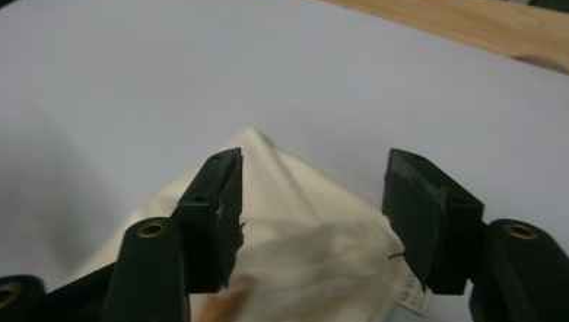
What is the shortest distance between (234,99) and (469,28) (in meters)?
0.21

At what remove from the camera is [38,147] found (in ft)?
0.78

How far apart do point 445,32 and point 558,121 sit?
12.6 centimetres

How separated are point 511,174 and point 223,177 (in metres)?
0.16

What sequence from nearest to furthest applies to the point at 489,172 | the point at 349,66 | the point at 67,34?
the point at 489,172 → the point at 349,66 → the point at 67,34

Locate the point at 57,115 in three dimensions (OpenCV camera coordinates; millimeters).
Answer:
(-185, -37, 255)

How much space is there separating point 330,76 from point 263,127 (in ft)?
0.21

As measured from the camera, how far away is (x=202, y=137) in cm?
21.5

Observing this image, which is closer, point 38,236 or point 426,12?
point 38,236

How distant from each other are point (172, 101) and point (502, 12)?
0.948 ft

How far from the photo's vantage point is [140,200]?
19.4cm

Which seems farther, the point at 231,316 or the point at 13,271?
the point at 13,271

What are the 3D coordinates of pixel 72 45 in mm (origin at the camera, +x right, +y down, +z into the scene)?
(-215, -117, 316)

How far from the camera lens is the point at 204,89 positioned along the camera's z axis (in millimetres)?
242

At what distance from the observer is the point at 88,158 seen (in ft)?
0.73

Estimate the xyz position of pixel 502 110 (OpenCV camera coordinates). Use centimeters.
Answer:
(13.2, -3.1, 19.2)

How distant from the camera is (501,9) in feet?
0.90

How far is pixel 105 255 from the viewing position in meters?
0.18

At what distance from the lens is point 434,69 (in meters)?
0.22

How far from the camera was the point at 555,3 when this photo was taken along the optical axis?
1.17 meters

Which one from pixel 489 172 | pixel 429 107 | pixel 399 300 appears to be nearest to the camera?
pixel 399 300

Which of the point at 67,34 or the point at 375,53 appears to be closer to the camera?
the point at 375,53

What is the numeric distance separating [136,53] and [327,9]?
17.8 cm
